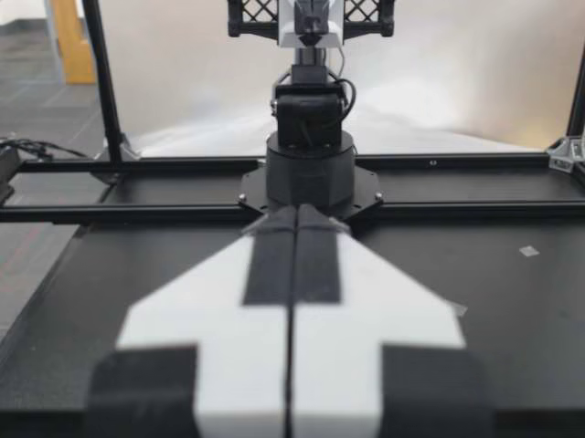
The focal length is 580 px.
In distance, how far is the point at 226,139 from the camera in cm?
102.8

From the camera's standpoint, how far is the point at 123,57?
0.954 m

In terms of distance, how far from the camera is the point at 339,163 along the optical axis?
2.380 ft

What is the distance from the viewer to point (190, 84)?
984 mm

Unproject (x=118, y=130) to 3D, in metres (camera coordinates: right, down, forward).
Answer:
(-0.282, -0.159, 0.957)

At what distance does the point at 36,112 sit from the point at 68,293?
10.523ft

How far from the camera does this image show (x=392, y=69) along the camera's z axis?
100.4 cm

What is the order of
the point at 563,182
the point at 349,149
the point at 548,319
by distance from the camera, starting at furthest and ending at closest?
the point at 563,182, the point at 349,149, the point at 548,319

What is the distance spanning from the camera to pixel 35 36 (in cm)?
488.5

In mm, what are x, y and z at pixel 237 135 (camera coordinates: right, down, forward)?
(-93, -162, 1028)

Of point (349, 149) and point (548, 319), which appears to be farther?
point (349, 149)

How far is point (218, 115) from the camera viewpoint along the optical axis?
1.013 meters

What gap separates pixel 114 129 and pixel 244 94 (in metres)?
0.224

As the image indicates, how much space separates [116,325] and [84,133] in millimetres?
2761

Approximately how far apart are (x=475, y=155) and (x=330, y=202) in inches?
12.81

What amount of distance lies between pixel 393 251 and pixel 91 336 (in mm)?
367

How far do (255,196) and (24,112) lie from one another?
3.185m

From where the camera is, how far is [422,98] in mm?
1019

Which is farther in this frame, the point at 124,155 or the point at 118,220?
the point at 124,155

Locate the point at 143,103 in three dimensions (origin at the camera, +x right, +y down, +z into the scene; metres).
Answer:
(-0.251, -0.212, 0.994)

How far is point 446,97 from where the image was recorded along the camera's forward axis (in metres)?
1.010

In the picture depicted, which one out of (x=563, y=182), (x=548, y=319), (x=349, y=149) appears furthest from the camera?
(x=563, y=182)

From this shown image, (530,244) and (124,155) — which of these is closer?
(530,244)
